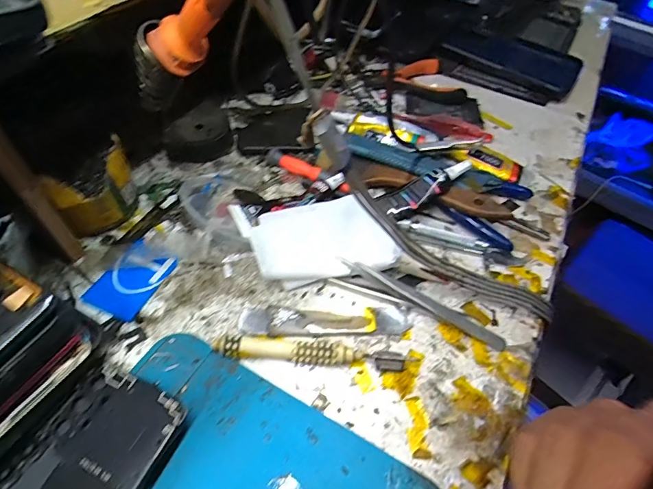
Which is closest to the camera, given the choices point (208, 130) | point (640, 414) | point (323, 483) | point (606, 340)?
point (640, 414)

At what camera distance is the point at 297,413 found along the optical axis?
0.756 feet

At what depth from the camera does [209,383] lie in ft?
0.780

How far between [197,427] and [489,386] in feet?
0.579

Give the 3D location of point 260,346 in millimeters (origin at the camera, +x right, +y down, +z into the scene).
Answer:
(-41, 64, 245)

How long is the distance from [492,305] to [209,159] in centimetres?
27.3

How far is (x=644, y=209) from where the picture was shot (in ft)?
2.988

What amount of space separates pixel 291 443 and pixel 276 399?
2.6cm

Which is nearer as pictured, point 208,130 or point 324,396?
point 324,396

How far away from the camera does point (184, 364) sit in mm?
244

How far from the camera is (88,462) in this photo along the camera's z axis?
0.199 metres

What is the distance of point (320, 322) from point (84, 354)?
0.138 m

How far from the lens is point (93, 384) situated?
0.750ft

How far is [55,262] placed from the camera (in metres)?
0.288

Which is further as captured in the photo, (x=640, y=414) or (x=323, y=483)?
(x=323, y=483)

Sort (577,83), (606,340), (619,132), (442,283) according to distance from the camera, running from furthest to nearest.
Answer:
(619,132) → (606,340) → (577,83) → (442,283)

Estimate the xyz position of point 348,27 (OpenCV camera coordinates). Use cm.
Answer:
(2.7, -26.2, 47.3)

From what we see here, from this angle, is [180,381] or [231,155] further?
[231,155]

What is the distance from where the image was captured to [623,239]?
2.843 ft

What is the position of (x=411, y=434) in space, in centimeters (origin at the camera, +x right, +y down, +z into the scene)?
(4.9, 11.0, 22.7)

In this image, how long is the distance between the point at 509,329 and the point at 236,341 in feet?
0.611

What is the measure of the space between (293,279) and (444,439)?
13.8 cm

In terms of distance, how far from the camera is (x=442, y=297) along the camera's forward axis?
0.288 metres
